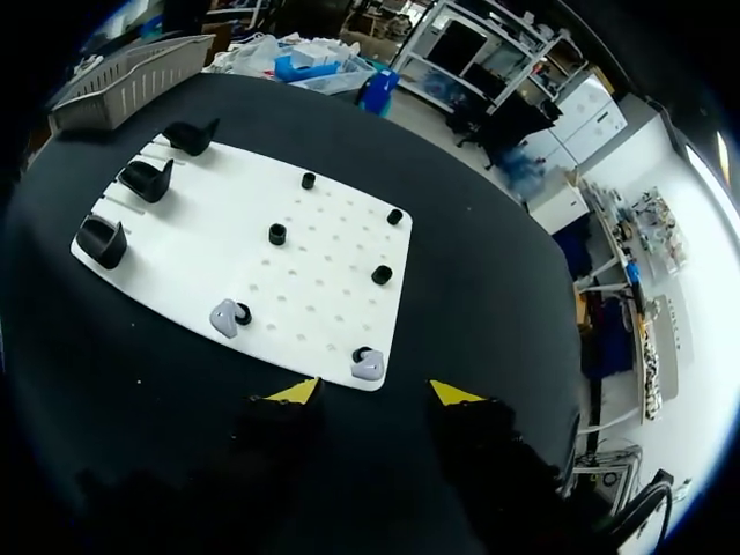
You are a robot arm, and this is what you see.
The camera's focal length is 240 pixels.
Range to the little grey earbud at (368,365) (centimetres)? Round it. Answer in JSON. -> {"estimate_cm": 12}
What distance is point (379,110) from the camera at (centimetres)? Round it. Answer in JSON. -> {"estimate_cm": 100}
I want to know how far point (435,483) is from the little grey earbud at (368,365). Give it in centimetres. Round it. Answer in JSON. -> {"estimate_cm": 13}
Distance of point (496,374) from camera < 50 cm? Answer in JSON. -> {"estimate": true}
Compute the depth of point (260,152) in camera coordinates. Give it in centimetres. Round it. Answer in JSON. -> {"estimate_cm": 19}
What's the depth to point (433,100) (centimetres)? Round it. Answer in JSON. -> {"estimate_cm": 216}
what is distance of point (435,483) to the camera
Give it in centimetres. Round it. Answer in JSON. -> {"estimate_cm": 15}
